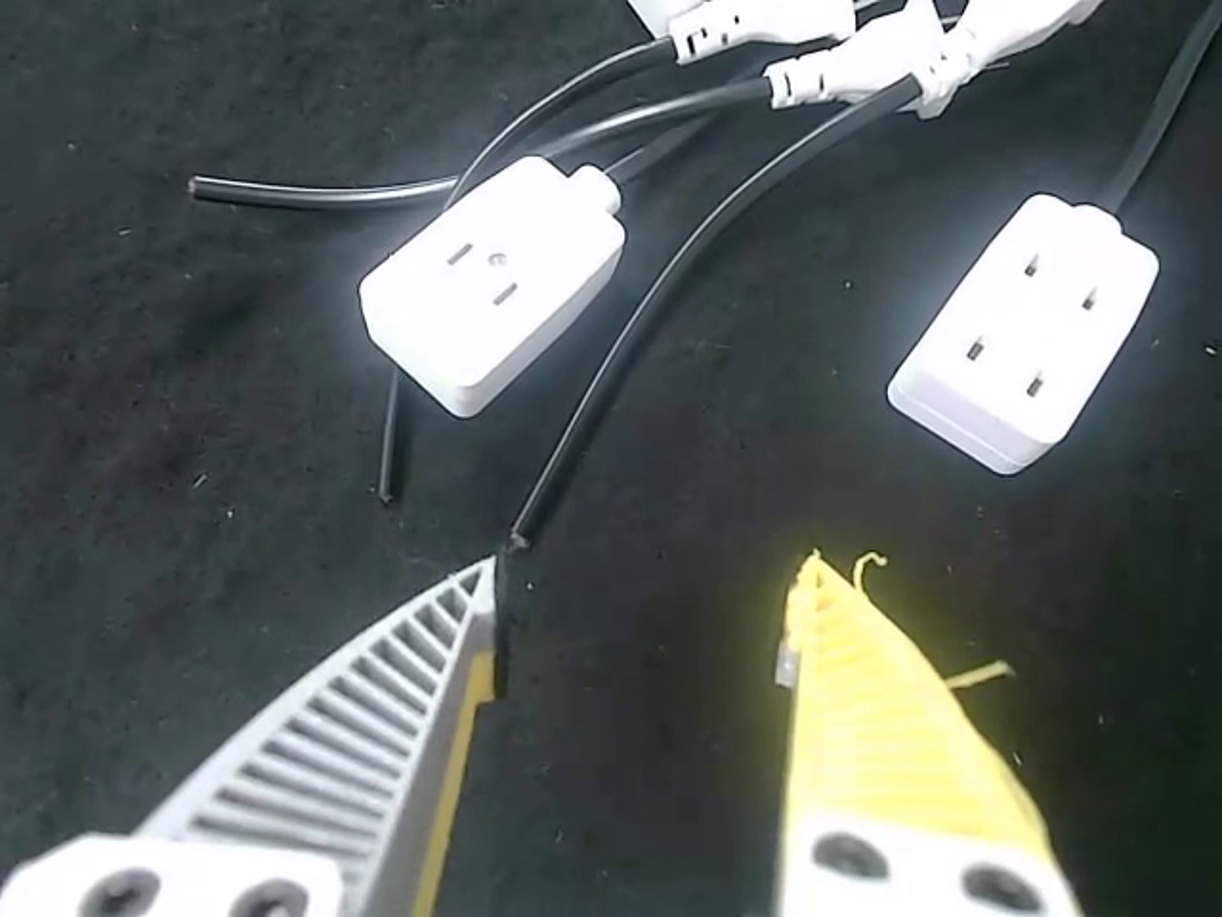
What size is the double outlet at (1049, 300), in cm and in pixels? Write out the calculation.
True size ≈ 5.5 cm
Edge pixels: (953, 445), (1107, 214)
Apparent size = √((1107 − 953)² + (445 − 214)²) = 278 px
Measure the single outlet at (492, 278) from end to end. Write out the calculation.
True size ≈ 5.7 cm
Edge pixels: (399, 367), (604, 172)
Apparent size = √((604 − 399)² + (367 − 172)²) = 283 px
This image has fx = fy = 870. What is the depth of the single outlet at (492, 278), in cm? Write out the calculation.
Depth = focal length × true size ÷ apparent size = 870 × 5.7 ÷ 283 = 17.5 cm
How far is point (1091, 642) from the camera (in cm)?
15.8
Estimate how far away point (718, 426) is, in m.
0.175
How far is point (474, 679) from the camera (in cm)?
10.8
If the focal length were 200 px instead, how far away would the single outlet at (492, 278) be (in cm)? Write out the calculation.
Depth = focal length × true size ÷ apparent size = 200 × 5.7 ÷ 283 = 4.0 cm
